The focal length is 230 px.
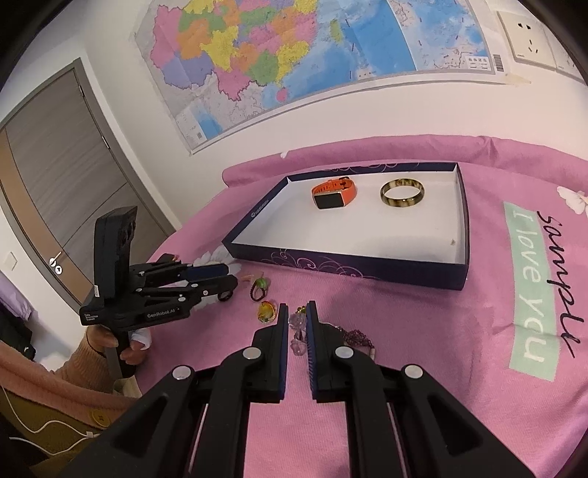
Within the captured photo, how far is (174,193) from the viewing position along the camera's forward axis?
1.119 metres

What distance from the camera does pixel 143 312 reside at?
0.159 m

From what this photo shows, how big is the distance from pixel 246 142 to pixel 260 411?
1.982 feet

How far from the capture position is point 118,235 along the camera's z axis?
14.6 cm

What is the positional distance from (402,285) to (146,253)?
1529mm

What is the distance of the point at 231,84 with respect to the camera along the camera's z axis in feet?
1.376

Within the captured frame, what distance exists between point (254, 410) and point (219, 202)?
0.499 m

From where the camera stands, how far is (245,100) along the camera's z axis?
44.3 cm

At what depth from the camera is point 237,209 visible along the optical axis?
451 mm

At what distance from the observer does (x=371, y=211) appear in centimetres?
27.2

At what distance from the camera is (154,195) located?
1.252 m

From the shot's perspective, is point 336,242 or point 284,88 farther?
point 284,88

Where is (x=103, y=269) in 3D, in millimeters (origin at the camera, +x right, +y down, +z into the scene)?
(-169, 13, 143)

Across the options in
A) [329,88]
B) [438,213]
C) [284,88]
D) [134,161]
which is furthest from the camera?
[134,161]

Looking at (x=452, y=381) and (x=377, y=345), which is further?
(x=377, y=345)

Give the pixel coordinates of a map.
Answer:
(294, 55)

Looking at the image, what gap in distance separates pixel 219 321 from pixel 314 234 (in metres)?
0.158

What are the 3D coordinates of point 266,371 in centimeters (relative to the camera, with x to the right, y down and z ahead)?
(-1.0, 4.0, 6.8)
